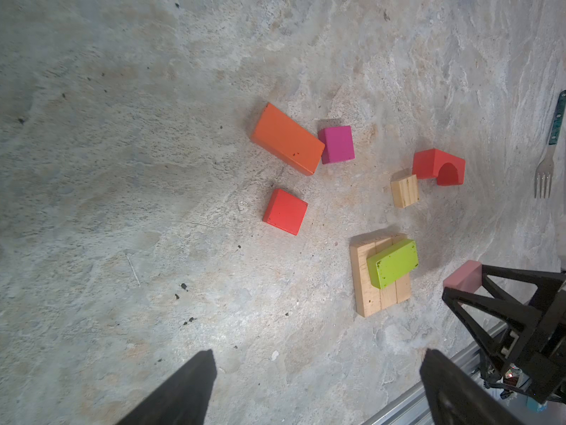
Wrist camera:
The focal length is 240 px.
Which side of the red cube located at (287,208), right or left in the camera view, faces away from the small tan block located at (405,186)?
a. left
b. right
a.
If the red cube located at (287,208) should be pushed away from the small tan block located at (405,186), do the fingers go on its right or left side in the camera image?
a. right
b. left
a.
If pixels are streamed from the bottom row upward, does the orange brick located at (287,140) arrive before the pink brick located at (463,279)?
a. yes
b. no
b.
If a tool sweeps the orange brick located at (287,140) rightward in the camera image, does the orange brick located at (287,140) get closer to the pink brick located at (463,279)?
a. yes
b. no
a.
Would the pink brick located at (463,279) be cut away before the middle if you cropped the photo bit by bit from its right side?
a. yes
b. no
a.
